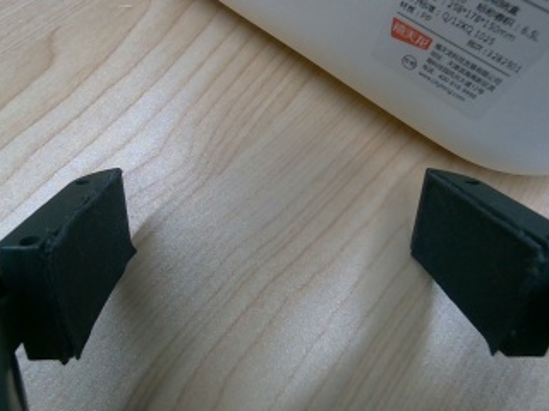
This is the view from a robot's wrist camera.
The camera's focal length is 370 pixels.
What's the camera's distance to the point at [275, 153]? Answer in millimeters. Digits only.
120
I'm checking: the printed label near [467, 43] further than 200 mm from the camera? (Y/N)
N.
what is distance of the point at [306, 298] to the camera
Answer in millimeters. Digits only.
103
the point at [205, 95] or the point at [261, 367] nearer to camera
point at [261, 367]
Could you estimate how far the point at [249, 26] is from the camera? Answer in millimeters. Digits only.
140
